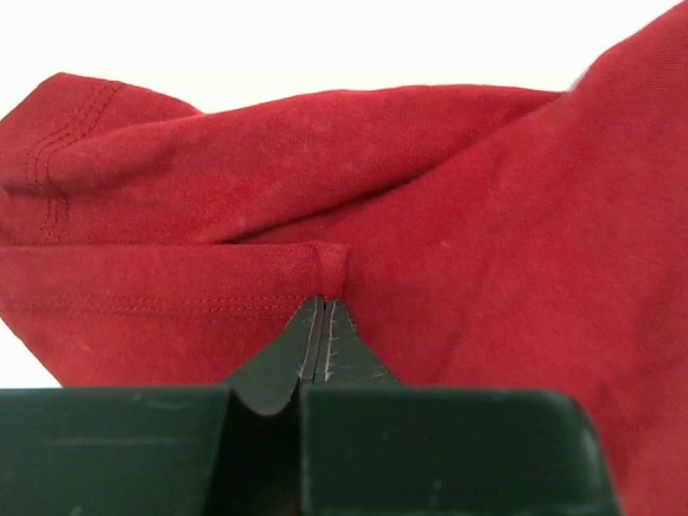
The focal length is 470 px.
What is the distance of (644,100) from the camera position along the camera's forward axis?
0.517 feet

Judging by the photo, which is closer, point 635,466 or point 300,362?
point 300,362

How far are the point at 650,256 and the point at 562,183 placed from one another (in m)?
0.042

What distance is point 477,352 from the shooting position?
0.162 m

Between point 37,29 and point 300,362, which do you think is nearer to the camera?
point 300,362

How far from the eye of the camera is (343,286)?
15.9cm

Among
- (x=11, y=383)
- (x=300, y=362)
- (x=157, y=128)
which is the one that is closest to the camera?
(x=300, y=362)

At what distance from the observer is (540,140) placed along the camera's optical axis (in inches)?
6.20

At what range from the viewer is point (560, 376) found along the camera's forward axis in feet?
0.541

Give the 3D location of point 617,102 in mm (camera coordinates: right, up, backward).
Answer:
(93, 53, -157)

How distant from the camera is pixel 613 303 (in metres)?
0.165

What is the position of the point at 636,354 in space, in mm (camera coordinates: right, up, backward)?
(106, -35, -166)

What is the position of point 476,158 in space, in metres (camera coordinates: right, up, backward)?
(0.045, 0.034, -0.159)

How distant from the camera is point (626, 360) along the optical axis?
167mm

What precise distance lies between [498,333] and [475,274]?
23mm

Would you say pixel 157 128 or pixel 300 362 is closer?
pixel 300 362

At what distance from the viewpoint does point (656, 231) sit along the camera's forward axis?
0.162 meters

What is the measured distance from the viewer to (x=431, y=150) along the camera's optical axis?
0.518ft

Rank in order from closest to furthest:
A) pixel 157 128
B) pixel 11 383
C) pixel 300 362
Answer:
pixel 300 362 < pixel 157 128 < pixel 11 383

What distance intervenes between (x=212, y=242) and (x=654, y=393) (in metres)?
0.167

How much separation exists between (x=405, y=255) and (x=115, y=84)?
11.7cm

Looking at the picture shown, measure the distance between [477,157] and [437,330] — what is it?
6.1cm

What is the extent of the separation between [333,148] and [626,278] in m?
0.113
